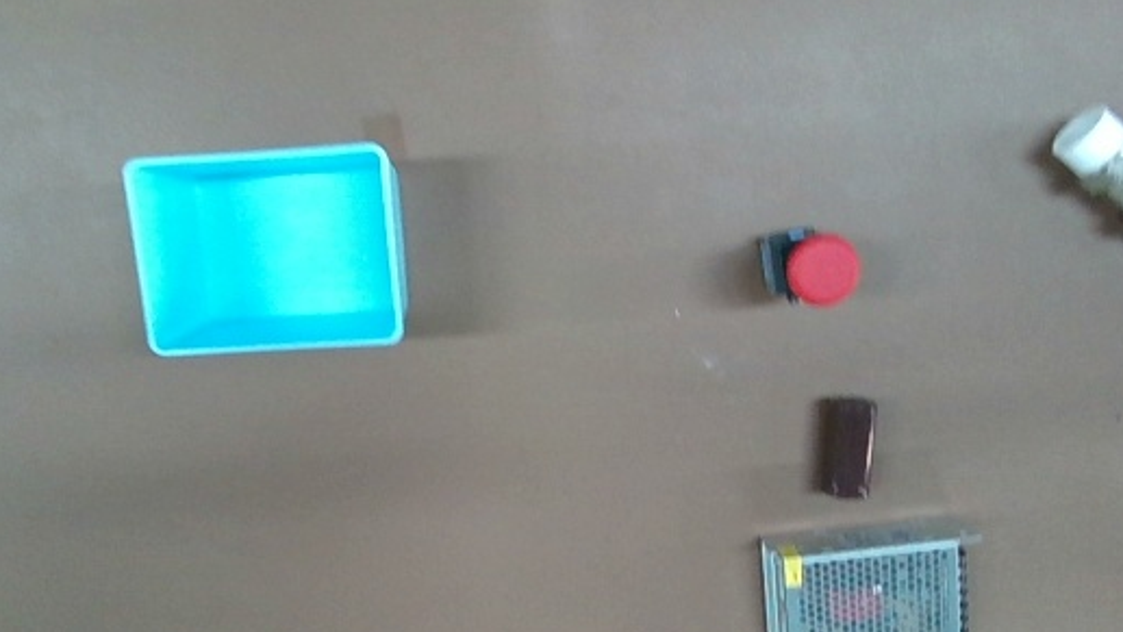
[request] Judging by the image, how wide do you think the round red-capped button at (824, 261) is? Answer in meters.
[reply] 0.039 m.
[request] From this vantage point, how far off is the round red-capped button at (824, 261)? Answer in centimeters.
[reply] 45.2 cm.
